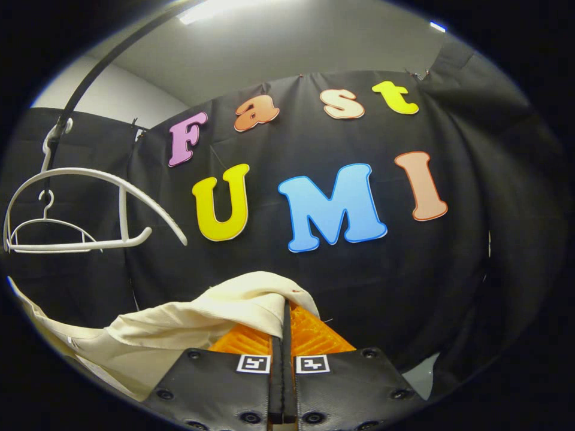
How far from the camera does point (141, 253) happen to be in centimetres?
72.4

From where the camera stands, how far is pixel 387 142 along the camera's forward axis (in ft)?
2.031

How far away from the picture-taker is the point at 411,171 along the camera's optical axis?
582 millimetres

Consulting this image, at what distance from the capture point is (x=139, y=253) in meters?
0.721

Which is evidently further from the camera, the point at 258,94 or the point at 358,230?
the point at 258,94

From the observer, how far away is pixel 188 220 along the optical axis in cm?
75.8

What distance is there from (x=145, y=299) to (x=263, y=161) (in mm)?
913

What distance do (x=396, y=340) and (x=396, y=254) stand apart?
0.445 meters

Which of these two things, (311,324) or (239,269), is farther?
(239,269)

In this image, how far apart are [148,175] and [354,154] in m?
1.060

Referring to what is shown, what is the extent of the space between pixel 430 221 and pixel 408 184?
0.174 metres

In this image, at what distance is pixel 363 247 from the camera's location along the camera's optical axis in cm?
60.8

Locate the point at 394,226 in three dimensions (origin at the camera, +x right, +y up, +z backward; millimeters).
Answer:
(370, -41, -588)

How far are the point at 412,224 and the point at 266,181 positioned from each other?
0.569 metres

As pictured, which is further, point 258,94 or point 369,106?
point 258,94

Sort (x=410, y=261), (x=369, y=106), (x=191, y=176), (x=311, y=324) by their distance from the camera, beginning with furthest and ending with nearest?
1. (x=191, y=176)
2. (x=369, y=106)
3. (x=410, y=261)
4. (x=311, y=324)

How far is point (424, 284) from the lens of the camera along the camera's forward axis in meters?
0.536

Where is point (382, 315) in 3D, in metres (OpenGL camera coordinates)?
(0.360, -0.419, -0.562)

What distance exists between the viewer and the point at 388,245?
58.7 cm

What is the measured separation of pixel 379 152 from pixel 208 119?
2.771ft

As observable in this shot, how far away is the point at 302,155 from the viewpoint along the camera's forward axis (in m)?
0.700

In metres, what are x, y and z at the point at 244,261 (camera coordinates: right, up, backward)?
(-0.161, -0.196, -0.691)

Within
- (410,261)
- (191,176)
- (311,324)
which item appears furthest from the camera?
(191,176)
